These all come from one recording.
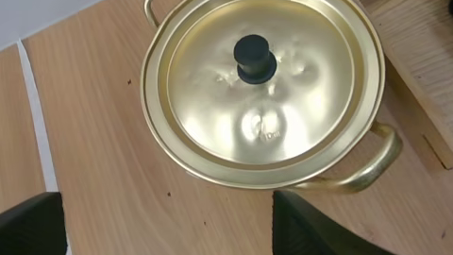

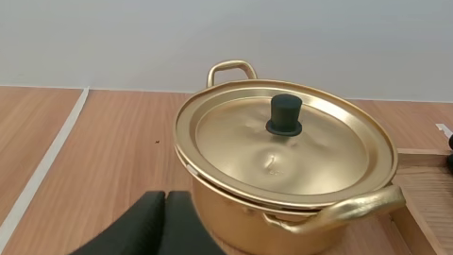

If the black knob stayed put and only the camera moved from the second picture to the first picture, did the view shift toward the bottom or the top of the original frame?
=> the bottom
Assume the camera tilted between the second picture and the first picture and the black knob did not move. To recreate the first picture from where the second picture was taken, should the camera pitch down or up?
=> down
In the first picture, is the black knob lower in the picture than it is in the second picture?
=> no
